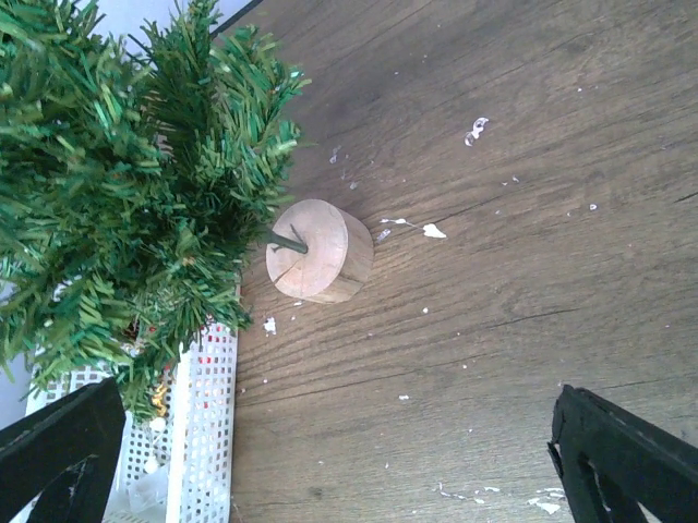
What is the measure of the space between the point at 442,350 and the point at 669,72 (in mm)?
274

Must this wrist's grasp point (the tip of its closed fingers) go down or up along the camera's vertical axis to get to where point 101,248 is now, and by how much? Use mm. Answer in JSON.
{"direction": "up", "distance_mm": 40}

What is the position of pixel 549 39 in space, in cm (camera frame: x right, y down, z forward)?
(17.6, -19.3, 36.7)

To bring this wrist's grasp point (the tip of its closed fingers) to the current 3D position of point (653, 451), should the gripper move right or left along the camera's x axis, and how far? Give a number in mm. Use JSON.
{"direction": "right", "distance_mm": 48}

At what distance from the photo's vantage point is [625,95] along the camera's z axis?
327 mm

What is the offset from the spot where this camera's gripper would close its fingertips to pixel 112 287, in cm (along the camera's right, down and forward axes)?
(-10.3, -2.3, 8.8)

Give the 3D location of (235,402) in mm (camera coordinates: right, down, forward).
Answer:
(-124, 156, 468)

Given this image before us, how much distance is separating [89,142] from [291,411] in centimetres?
33.0

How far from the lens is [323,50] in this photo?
1.656 ft

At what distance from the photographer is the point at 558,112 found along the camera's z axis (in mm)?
351

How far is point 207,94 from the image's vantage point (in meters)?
0.212

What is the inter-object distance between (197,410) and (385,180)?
0.282 metres

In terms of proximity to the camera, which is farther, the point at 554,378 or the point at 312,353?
the point at 312,353

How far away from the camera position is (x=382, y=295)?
40.2 cm

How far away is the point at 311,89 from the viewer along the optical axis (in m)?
0.503

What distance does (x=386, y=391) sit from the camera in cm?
38.1

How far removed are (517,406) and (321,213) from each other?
230mm

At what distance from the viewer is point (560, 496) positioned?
29.9 centimetres

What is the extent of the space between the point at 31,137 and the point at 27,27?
40 mm

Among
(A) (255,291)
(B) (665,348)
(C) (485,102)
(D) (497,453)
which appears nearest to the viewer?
(B) (665,348)

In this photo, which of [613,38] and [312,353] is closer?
[613,38]

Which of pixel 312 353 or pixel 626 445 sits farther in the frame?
pixel 312 353

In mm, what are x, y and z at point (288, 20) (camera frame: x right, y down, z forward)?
(-76, -314, 549)

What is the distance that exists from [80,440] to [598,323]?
0.327 m

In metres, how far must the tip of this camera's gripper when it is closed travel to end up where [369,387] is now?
0.308

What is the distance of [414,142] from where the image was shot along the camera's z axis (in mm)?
416

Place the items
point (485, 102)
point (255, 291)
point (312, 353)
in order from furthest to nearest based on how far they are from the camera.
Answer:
point (255, 291) → point (312, 353) → point (485, 102)
